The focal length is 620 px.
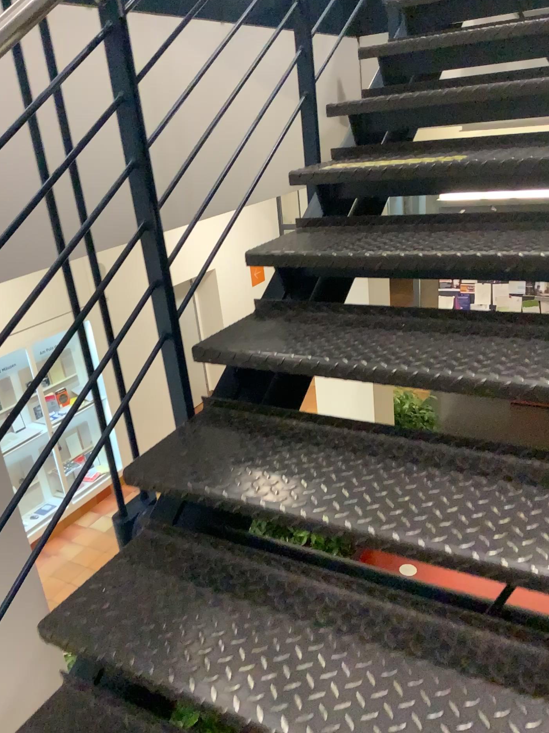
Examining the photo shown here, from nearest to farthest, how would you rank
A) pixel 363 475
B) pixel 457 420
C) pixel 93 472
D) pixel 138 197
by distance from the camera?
pixel 363 475, pixel 457 420, pixel 138 197, pixel 93 472

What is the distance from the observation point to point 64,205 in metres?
2.29

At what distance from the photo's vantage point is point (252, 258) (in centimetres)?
166

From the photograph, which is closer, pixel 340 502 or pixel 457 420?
pixel 340 502

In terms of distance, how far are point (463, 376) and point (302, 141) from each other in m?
1.23

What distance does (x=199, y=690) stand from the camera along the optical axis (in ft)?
3.32

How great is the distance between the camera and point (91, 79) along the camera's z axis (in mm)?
2519

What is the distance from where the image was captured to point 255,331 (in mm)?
1561

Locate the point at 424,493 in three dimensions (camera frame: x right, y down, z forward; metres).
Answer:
(0.28, 0.23, 1.15)

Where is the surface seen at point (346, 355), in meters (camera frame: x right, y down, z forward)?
(0.16, -0.02, 1.36)

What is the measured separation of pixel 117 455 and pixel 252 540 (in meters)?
0.39

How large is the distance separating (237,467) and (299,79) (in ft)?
4.65

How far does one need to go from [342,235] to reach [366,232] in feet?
0.21

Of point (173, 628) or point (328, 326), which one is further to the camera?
point (328, 326)

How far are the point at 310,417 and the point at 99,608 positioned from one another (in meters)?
0.61

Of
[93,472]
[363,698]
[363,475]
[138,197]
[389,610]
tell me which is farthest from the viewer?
[93,472]

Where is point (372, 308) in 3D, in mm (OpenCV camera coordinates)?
(257, -152, 1632)

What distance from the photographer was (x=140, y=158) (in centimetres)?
139

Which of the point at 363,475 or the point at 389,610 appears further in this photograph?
the point at 363,475

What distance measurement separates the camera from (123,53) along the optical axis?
1350mm

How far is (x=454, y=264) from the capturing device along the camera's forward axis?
4.75 feet

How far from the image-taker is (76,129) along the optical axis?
2.35 meters

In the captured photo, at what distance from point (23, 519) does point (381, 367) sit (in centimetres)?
136
